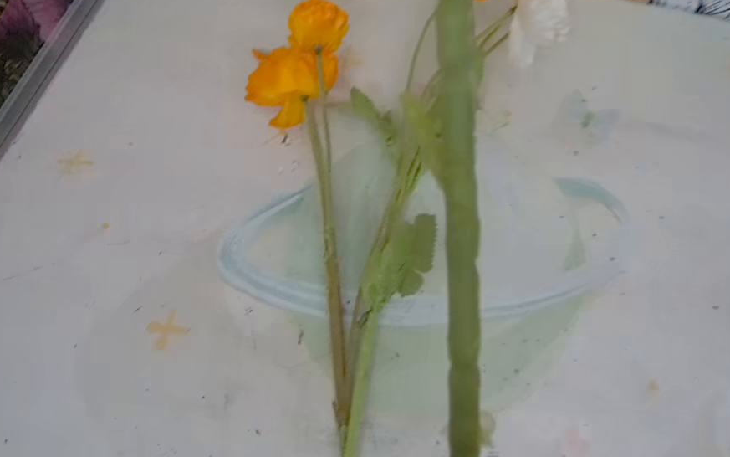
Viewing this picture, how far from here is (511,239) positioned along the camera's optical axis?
374 millimetres

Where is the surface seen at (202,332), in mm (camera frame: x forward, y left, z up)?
(368, 93, -56)

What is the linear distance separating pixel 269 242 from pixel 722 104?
36.1 centimetres

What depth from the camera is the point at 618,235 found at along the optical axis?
0.369 m

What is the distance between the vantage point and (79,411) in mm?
357

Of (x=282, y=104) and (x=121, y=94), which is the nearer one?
(x=282, y=104)

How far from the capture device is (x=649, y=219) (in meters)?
0.371

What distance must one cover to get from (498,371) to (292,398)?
0.122m

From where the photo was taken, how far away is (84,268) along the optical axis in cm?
39.2

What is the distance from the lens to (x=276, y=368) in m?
0.355

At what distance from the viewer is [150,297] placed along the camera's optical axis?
0.380 m

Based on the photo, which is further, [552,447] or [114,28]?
[114,28]

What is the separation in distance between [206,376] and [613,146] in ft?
1.017

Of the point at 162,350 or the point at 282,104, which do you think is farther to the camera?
the point at 282,104

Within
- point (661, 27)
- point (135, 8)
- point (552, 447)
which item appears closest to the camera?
point (552, 447)

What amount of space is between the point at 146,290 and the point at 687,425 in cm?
33.8

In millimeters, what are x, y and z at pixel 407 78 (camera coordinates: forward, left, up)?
(433, -35, 111)

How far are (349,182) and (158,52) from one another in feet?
0.605

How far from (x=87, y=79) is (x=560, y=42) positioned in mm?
366

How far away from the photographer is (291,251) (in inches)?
15.12

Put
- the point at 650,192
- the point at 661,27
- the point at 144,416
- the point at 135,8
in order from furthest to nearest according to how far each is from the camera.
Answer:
the point at 135,8 → the point at 661,27 → the point at 650,192 → the point at 144,416

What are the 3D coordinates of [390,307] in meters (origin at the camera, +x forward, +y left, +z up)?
(0.363, -0.019, -0.045)

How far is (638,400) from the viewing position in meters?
0.326
